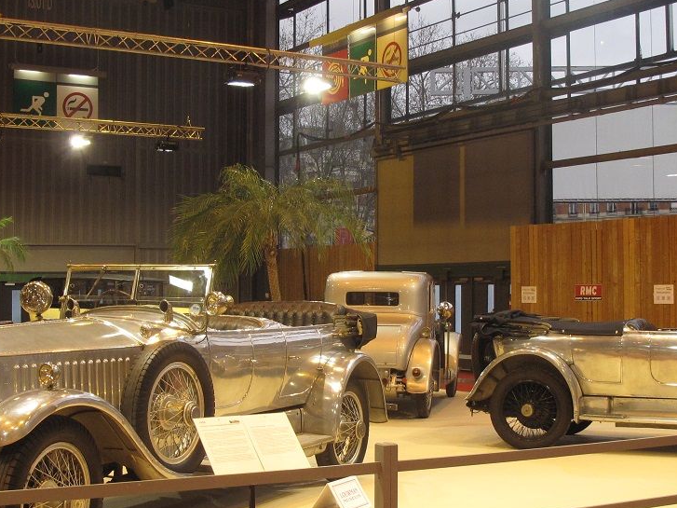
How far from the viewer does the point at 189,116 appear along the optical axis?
27.3 metres

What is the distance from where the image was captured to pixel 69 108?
24.0 meters

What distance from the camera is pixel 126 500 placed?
7.14m

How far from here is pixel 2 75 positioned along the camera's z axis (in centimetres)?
2521

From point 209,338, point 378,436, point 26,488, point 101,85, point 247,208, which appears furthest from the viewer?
point 101,85

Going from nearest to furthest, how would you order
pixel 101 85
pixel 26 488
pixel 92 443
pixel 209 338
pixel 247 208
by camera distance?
pixel 26 488 < pixel 92 443 < pixel 209 338 < pixel 247 208 < pixel 101 85

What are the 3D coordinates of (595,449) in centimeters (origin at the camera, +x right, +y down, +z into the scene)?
(140, 106, 542)

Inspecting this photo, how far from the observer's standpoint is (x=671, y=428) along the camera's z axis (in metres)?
9.43

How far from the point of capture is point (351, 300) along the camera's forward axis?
12.7m

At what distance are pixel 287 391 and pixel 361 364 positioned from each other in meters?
0.88

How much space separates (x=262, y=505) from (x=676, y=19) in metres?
12.1

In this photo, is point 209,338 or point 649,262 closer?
point 209,338

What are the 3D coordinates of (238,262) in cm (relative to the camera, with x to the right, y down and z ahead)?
(-215, 18, 2139)

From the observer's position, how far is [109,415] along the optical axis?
519 centimetres

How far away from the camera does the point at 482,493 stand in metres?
7.08

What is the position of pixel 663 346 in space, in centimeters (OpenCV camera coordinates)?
(289, 82, 892)

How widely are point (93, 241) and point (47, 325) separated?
21283 mm

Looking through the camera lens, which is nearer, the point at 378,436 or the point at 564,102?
the point at 378,436

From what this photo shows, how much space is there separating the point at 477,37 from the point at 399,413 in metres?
9.75

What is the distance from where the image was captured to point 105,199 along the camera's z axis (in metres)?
26.6

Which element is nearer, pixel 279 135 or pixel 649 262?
pixel 649 262

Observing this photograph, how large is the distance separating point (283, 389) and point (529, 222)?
11.5 m

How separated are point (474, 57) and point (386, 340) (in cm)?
943
